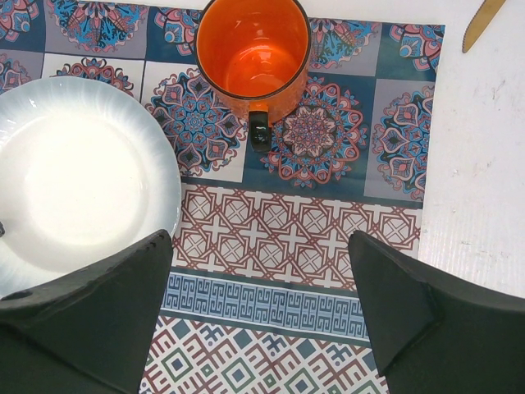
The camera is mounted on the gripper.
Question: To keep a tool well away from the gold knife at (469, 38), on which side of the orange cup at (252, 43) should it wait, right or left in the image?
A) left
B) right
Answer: A)

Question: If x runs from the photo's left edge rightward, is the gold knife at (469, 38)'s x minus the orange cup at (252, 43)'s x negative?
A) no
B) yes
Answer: A)

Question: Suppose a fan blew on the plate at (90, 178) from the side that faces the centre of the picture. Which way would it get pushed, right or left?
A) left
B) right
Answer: A)

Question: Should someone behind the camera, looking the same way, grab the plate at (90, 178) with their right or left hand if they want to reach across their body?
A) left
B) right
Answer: B)

